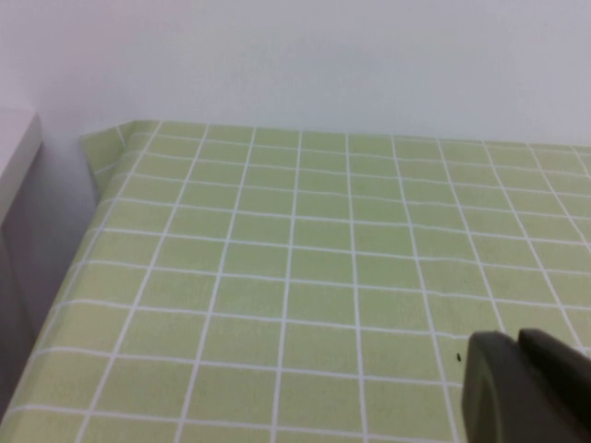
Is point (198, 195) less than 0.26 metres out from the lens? no
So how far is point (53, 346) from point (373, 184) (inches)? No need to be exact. ~12 inches
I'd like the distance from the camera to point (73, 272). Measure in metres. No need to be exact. ~0.38 metres
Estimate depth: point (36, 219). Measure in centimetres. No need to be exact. ~64 centimetres
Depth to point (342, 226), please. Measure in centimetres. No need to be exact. ~46 centimetres
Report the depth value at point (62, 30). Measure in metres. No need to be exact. ~0.51 metres
